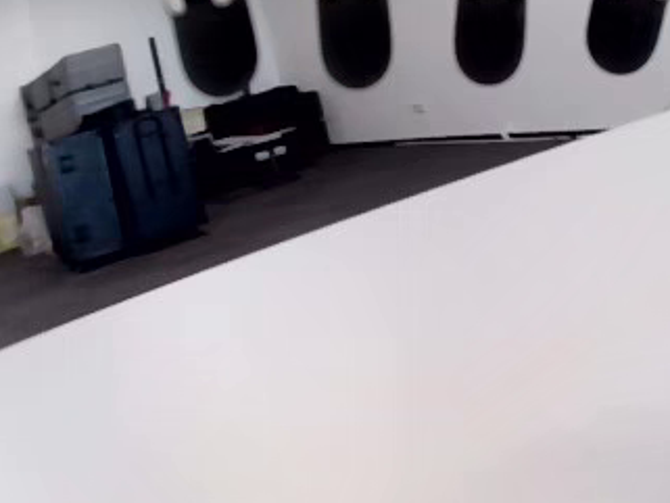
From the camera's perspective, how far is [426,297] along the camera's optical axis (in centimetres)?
36.6

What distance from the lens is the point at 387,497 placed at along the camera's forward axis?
8.30 inches

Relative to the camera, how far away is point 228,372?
33.3 centimetres

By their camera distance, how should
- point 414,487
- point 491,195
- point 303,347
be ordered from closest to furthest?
point 414,487 → point 303,347 → point 491,195

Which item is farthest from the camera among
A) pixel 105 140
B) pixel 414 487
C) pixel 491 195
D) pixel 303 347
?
pixel 105 140

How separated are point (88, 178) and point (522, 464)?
4693 mm

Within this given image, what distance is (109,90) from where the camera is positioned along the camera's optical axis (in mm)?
5074

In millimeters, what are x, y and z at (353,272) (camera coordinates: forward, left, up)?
(439, -9, -10)

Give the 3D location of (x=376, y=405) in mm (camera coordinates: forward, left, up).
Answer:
(268, -13, -48)

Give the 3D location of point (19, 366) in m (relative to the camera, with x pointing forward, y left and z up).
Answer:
(0.421, 0.165, -0.056)

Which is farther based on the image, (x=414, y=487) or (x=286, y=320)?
(x=286, y=320)

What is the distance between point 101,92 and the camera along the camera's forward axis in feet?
16.550

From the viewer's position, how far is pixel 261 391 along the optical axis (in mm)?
308

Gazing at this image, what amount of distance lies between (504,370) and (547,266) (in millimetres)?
110

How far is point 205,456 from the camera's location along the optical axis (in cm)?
26.3

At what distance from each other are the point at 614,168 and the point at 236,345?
305 mm

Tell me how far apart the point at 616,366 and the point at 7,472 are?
0.211 metres

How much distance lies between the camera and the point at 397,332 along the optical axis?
331 millimetres

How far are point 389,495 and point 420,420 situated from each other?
0.137ft

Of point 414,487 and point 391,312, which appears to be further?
point 391,312

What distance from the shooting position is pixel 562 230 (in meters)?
0.422

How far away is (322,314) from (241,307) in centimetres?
6.0

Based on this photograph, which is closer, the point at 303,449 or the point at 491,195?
the point at 303,449
